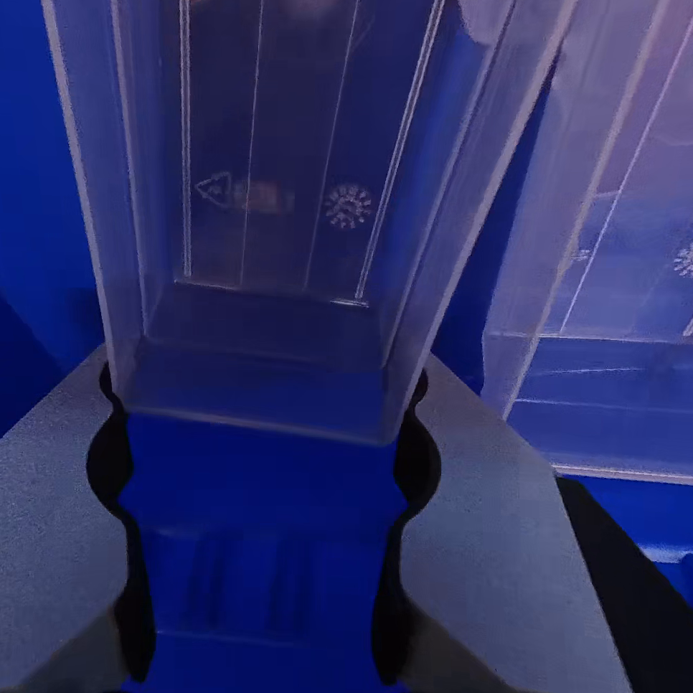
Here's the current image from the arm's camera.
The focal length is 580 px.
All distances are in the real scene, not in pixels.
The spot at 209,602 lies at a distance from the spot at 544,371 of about ten centimetres.
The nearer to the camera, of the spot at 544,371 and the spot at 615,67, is the spot at 615,67.
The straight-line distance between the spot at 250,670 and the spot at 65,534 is eight centimetres.
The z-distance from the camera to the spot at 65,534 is seven centimetres.
